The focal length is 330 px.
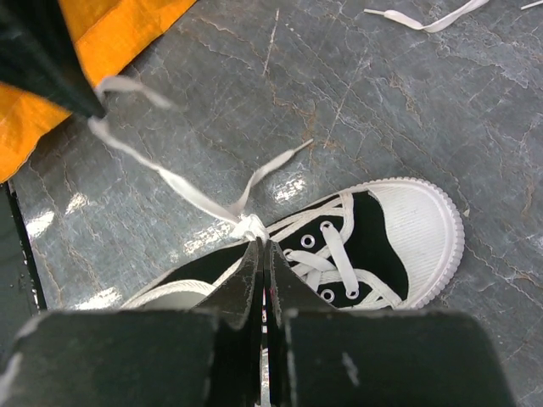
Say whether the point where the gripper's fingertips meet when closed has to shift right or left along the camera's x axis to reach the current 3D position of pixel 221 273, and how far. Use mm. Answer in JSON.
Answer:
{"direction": "left", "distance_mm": 28}

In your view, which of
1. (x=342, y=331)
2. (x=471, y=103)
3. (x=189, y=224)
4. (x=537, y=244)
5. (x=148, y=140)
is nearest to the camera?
(x=342, y=331)

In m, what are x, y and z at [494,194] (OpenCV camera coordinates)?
(0.161, -0.007, 0.236)

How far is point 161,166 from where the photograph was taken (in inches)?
12.28

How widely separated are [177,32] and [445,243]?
310mm

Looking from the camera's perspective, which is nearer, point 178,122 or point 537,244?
point 537,244

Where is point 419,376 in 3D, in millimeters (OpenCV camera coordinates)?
(14, 16, 30)

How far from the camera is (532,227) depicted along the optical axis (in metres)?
0.23

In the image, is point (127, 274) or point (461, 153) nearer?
point (461, 153)

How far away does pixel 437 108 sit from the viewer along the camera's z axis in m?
0.26

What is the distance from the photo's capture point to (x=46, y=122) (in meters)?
0.31

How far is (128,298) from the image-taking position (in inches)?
11.81

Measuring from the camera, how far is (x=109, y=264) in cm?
31.1

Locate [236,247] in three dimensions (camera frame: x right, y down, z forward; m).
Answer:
(-0.022, 0.028, 0.216)

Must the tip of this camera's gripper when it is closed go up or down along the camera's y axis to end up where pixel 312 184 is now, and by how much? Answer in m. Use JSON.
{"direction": "up", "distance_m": 0.037}

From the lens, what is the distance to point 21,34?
0.15 meters

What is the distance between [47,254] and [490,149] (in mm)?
408

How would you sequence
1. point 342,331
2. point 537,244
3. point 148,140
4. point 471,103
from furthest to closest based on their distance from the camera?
1. point 148,140
2. point 471,103
3. point 537,244
4. point 342,331

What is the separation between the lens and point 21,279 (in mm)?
333

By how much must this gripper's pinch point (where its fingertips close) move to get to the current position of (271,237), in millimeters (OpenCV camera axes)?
(3, 1, 64)

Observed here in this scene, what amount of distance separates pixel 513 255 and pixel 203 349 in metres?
0.26

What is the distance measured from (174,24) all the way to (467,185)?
310 mm

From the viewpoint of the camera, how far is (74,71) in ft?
0.63

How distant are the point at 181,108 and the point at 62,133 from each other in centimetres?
14.2

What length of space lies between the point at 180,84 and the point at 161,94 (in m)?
0.02

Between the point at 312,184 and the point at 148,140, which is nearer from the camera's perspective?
the point at 312,184

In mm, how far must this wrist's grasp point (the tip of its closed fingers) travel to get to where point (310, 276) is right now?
65
